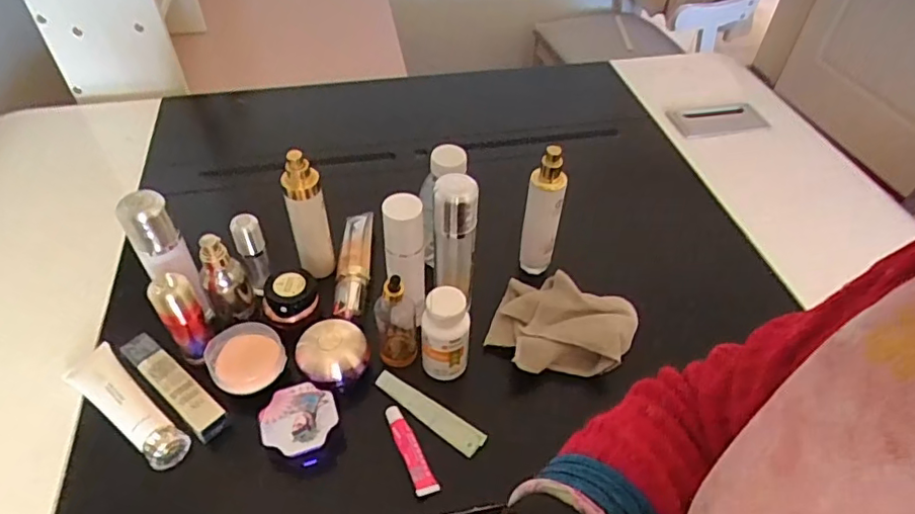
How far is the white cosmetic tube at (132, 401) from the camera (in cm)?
59.3
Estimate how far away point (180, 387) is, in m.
0.588
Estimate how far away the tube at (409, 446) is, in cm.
57.3
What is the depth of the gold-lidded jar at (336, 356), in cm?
62.4
